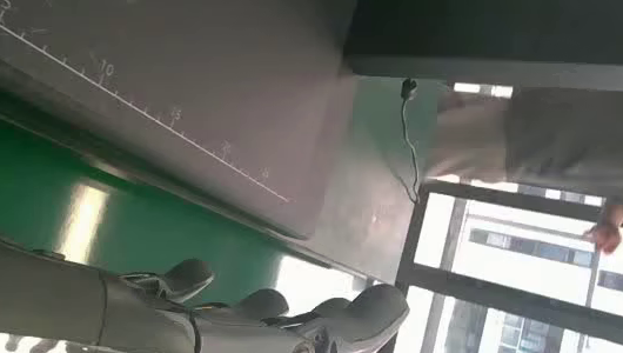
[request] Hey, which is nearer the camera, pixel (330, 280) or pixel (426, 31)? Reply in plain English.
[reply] Of pixel (426, 31) and pixel (330, 280), the one nearer the lens is pixel (426, 31).
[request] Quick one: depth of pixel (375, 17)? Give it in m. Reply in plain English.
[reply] The distance from the camera to pixel (375, 17) is 0.396 m.
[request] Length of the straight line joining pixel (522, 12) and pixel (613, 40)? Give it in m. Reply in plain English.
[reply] Measured in 3D, the distance from pixel (522, 12) to pixel (613, 40) is 0.057 m.
